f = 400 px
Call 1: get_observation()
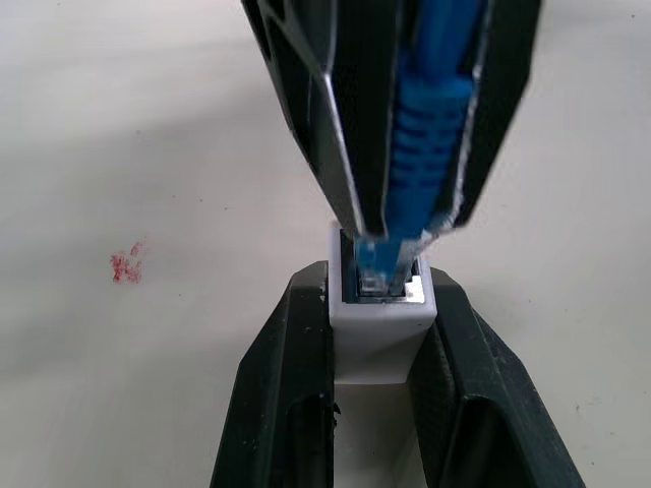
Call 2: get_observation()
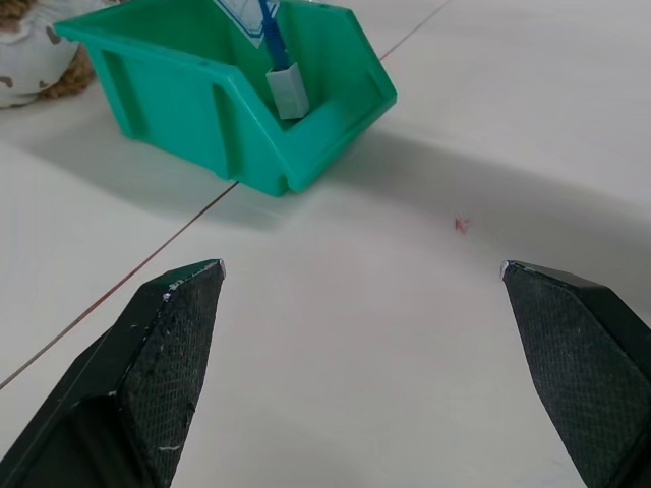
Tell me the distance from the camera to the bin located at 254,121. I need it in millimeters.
199
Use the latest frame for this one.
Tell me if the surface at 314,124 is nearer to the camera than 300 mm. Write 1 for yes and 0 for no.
1
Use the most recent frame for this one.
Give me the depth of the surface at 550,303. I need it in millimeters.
81
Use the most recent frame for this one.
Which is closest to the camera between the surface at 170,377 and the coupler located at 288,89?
surface at 170,377
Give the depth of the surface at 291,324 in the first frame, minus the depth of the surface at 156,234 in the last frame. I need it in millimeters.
-167
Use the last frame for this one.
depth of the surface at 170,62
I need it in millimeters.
209
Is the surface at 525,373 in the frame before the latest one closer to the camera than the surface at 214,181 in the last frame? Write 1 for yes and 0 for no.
1
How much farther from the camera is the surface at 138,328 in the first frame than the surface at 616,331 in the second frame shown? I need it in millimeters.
38
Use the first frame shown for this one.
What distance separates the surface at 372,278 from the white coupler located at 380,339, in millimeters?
14
